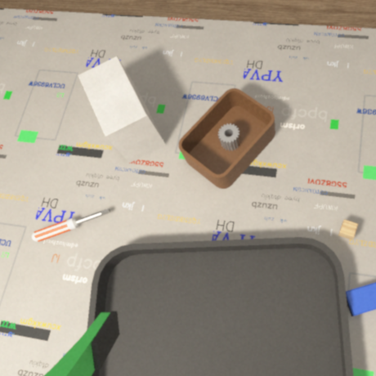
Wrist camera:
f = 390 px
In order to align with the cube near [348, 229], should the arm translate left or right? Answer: right
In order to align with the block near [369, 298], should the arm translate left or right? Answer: right
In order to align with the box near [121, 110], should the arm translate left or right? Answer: left
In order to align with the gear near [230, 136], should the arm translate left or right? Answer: left
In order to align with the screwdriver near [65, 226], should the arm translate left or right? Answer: left
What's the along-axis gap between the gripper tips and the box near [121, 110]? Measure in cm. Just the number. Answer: 34.7
